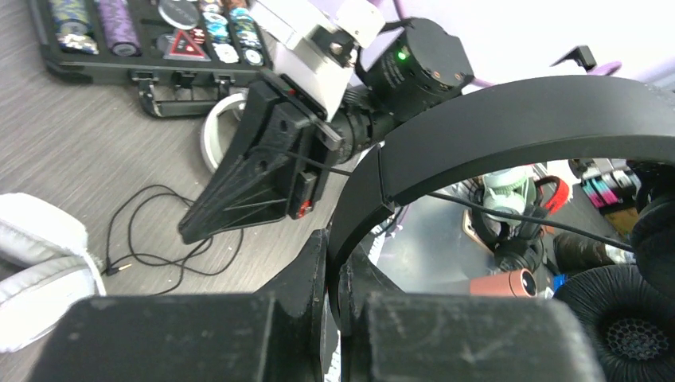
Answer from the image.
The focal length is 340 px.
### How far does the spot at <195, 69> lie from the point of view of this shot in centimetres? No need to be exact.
53

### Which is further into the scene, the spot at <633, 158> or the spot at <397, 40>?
spot at <397, 40>

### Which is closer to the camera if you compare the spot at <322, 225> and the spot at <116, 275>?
spot at <116, 275>

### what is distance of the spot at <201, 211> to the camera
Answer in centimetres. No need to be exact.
24

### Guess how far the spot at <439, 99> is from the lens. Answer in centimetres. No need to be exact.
25

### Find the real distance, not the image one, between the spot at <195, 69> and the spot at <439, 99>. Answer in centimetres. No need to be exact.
43

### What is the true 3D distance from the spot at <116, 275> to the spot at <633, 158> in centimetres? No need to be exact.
50

